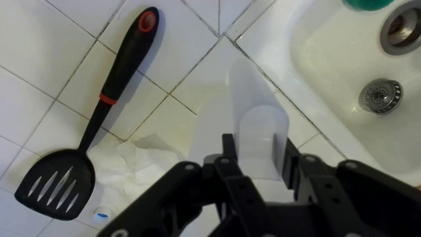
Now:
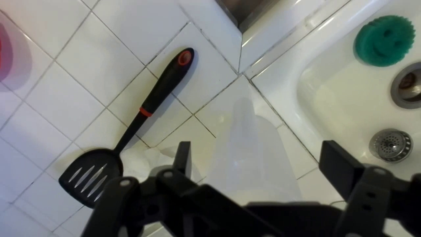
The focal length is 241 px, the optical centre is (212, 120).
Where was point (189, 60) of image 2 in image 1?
[153, 24]
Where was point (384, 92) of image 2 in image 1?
[374, 40]
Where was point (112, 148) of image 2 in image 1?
[76, 148]
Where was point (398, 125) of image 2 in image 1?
[387, 74]
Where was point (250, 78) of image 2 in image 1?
[233, 40]
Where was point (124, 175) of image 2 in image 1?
[97, 175]
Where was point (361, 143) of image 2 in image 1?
[350, 98]
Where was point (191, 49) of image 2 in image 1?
[154, 9]
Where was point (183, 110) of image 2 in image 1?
[155, 89]
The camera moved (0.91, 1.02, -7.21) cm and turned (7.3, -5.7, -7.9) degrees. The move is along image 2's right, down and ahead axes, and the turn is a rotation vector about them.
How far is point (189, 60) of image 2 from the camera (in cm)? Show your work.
Same point in image 1: (153, 24)
Lens distortion: small
Corrected for the turn = (153, 24) rotated by (-7.3, 5.7, 7.9) degrees = (191, 54)
Shift in y = 54 - 60 = -6 px, too small to triangulate
Depth ≈ 36.1 cm
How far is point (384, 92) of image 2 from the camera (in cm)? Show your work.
Same point in image 1: (374, 40)
Lens distortion: small
Corrected for the turn = (374, 40) rotated by (-7.3, 5.7, 7.9) degrees = (414, 93)
Shift in x = 414 - 384 = 30 px
Pixels from centre = 414 - 212 = 202 px
Depth = (focal length × move right - pixels from centre × move ahead) / shift = (241 × 0.91 - 202 × (-7.21)) / 30 = (219.31 - (-1456.42)) / 30 = 1675.73 / 30 = 55.9 cm
